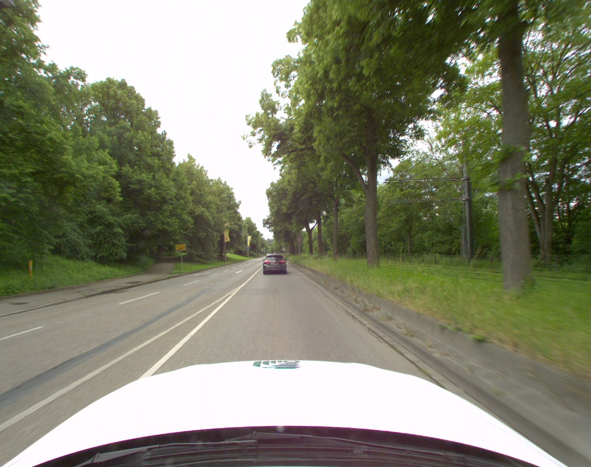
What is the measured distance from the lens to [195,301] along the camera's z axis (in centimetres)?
896

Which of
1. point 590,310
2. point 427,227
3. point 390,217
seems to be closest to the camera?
point 590,310

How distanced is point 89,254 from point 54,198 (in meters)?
7.50

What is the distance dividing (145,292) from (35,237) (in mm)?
8723

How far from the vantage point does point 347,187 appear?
718 inches

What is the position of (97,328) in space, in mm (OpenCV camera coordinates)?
(-4226, 1985, 5662)

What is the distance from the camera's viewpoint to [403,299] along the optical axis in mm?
6877

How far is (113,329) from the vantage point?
5.74 meters

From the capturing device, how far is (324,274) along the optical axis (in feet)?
49.0

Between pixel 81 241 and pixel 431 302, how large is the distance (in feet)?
80.6

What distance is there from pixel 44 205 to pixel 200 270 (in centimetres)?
1651

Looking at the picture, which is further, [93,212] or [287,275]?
[93,212]

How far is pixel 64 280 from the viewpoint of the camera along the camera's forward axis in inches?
596

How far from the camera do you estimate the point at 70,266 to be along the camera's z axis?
57.8 feet

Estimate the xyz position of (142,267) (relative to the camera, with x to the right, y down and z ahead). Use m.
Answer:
(-16.12, 3.54, 28.84)

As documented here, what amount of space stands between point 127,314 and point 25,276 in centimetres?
1057

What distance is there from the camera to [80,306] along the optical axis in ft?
29.5

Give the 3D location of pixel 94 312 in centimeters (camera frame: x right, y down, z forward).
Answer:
(-571, 220, 756)

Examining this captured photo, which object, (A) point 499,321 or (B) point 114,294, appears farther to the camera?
(B) point 114,294

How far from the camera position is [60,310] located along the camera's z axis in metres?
8.34

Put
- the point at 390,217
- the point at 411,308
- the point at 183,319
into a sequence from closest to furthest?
the point at 411,308, the point at 183,319, the point at 390,217

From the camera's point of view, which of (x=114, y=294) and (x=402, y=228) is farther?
(x=402, y=228)

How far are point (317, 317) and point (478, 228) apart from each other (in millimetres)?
26040
